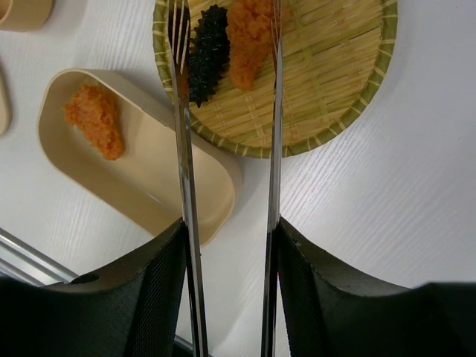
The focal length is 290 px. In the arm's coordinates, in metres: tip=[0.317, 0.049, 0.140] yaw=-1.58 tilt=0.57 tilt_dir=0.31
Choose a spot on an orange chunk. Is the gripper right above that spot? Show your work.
Orange chunk: at (249, 41)
Where the gripper would land: (260, 158)
Offset right in the picture ≈ -0.007 m
Offset up in the picture ≈ 0.094 m
Picture right, in the arm's axes = (cos(yaw), sin(yaw)) = (cos(-1.58), sin(-1.58)) = (-0.009, -1.000)
Picture up, in the arm's axes = (-sin(yaw), cos(yaw)) = (1.000, -0.009)
Move = offset right × picture right + offset up × picture up = -0.007 × (-0.009, -1.000) + 0.094 × (1.000, -0.009) = (0.094, 0.006) m
Goal = tip + move = (0.317, 0.049) + (0.094, 0.006) = (0.411, 0.055) m
Length of the move = √(0.094² + 0.006²) = 0.094 m
Lined up (within 0.02 m)? 0.094 ≥ 0.02, so no
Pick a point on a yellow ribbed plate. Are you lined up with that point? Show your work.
Yellow ribbed plate: at (335, 97)
Where the gripper would land: (260, 158)
Offset right in the picture ≈ 0.057 m
Offset up in the picture ≈ 0.056 m
Picture right, in the arm's axes = (cos(yaw), sin(yaw)) = (cos(-1.58), sin(-1.58)) = (-0.009, -1.000)
Picture up, in the arm's axes = (-sin(yaw), cos(yaw)) = (1.000, -0.009)
Move = offset right × picture right + offset up × picture up = 0.057 × (-0.009, -1.000) + 0.056 × (1.000, -0.009) = (0.055, -0.058) m
Goal = tip + move = (0.317, 0.049) + (0.055, -0.058) = (0.372, -0.009) m
Length of the move = √(0.055² + (-0.058)²) = 0.080 m
Lined up (within 0.02 m)? 0.080 ≥ 0.02, so no
